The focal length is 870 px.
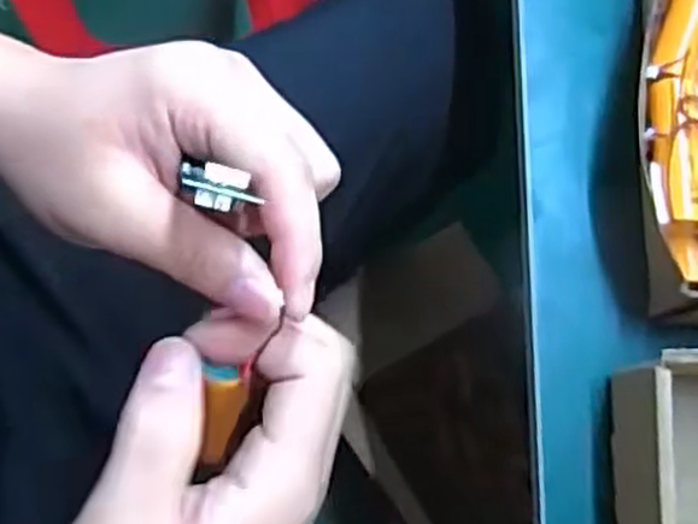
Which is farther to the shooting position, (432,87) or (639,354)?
(432,87)

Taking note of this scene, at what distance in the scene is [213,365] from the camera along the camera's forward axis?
30.1 cm

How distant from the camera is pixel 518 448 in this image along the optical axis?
3.523 ft

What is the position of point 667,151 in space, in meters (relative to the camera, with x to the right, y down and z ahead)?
(0.144, -0.051, 0.383)

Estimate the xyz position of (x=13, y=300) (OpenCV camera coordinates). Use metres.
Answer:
(-0.182, 0.019, 0.484)

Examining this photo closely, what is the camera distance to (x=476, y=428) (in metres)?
1.098

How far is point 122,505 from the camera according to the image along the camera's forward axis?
0.271 m

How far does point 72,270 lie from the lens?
507 millimetres

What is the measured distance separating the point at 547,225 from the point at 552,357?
64mm

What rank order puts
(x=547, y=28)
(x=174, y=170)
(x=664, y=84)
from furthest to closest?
1. (x=547, y=28)
2. (x=664, y=84)
3. (x=174, y=170)

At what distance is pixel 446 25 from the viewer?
625mm

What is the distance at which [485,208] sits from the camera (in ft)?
3.317

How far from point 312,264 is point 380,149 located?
362mm

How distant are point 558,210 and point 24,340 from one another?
286 millimetres

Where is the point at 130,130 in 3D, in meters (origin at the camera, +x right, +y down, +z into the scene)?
(-0.070, -0.043, 0.278)

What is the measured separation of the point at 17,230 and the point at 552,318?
301 mm

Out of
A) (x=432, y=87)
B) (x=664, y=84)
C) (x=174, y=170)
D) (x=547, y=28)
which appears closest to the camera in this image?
(x=174, y=170)

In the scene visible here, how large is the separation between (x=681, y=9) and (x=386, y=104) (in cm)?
26.0

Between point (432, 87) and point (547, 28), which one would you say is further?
point (432, 87)

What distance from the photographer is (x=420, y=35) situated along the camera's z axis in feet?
2.061

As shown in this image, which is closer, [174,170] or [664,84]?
[174,170]

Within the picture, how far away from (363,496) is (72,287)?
0.786m

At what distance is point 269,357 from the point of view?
0.294 meters
